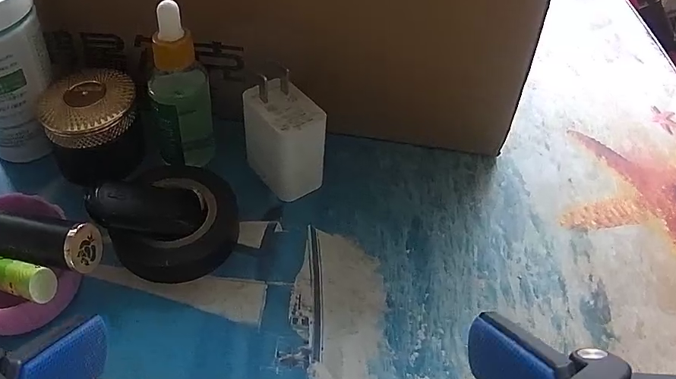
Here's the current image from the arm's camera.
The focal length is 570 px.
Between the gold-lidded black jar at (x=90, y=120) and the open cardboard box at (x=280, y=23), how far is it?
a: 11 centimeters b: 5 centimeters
a
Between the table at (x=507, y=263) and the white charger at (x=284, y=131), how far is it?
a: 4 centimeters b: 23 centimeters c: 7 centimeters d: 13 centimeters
d
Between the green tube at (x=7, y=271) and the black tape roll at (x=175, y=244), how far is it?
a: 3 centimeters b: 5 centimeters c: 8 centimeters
c
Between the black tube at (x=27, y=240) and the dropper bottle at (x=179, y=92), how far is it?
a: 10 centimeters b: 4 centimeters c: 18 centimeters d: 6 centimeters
a
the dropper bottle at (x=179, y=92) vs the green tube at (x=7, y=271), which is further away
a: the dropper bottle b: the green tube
a
